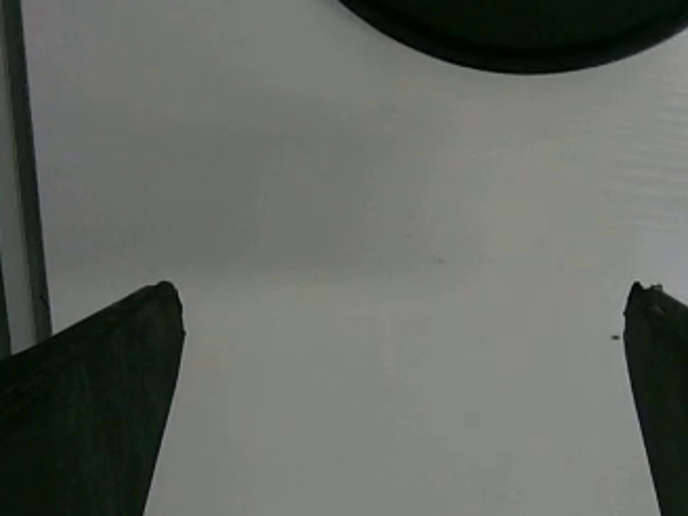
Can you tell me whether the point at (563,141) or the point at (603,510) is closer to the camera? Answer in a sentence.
That's the point at (563,141).
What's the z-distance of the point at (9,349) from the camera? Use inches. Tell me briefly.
Roughly 11.6 inches.
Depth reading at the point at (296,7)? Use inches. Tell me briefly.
9.2 inches or so.
